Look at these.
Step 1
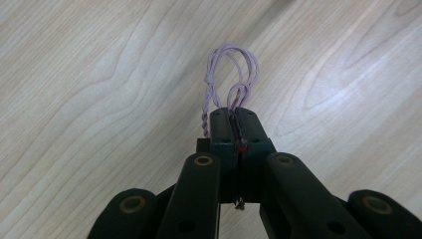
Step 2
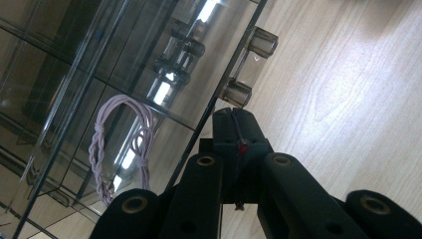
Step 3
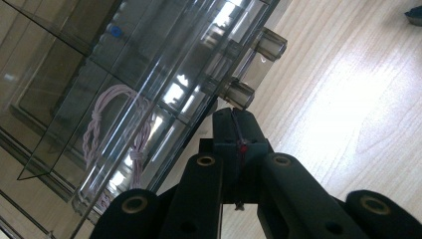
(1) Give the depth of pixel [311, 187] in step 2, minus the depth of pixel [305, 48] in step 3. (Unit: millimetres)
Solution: -111 mm
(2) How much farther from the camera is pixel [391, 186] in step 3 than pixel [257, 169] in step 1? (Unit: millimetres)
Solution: 77 mm
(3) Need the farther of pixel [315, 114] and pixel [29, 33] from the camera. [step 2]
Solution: Pixel [29, 33]
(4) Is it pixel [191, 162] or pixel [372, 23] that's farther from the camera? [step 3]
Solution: Pixel [372, 23]
